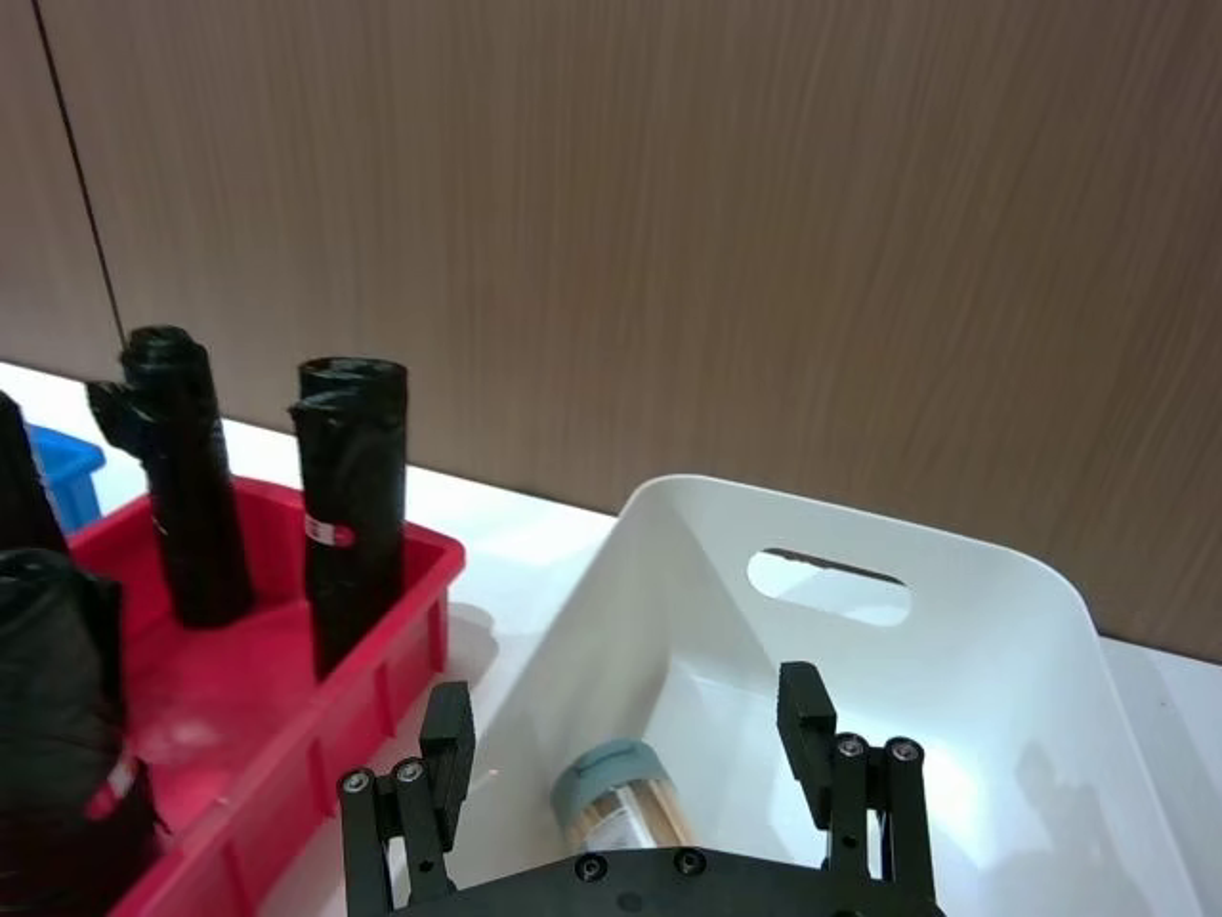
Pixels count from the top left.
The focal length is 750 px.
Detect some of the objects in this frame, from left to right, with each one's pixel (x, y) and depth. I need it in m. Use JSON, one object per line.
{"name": "blue plastic basket", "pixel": [67, 463], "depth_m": 0.434}
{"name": "black plastic bag roll", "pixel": [77, 814], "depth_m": 0.213}
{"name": "black plastic bag roll", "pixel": [167, 413], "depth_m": 0.349}
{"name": "red plastic basket", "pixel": [245, 751], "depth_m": 0.345}
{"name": "black plastic bag roll", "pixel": [350, 419], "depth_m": 0.320}
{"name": "white plastic bin", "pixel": [1041, 797], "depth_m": 0.300}

